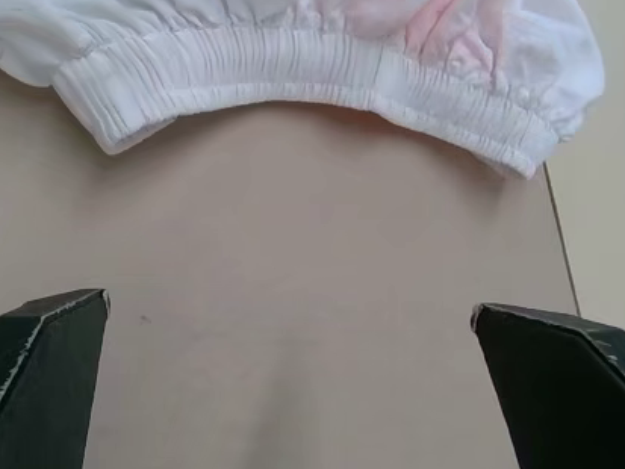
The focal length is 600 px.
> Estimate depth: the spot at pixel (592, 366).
0.071 m
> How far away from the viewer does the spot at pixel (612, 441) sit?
0.068 m
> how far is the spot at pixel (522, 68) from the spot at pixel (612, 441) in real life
0.213 m
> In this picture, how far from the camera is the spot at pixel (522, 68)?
0.255 m
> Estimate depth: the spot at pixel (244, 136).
0.207 m
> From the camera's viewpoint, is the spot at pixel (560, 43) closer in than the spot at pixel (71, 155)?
no
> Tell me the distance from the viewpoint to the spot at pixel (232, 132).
0.204 m
